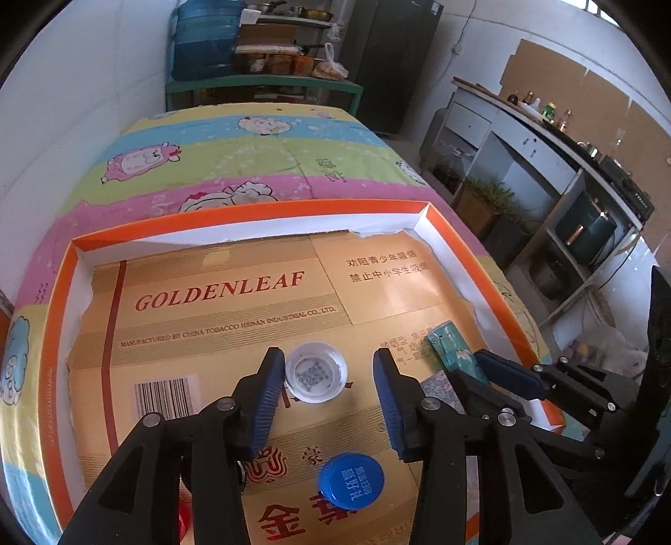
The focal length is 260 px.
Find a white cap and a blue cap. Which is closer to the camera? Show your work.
White cap: pixel (315, 367), depth ≈ 12.5 cm
Blue cap: pixel (350, 479), depth ≈ 9.2 cm
Comparison: 9.2 < 12.5
Closer to the camera: blue cap
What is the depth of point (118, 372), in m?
0.098
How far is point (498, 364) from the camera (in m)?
0.136
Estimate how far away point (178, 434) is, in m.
0.063
